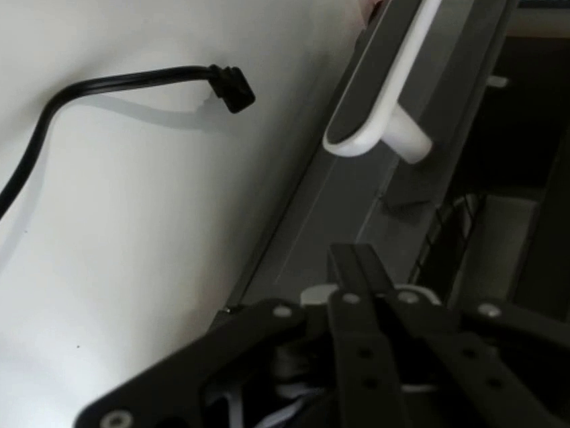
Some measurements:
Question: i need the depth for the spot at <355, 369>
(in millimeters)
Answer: 93 mm

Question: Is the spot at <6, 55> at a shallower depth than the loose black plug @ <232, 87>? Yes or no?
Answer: yes

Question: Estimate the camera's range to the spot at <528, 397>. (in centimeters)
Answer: 8.5 cm

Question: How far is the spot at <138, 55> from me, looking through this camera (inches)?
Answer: 10.0 in

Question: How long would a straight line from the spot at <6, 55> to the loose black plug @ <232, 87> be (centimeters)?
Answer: 11.6 cm

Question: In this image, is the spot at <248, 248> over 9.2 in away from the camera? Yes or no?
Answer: yes

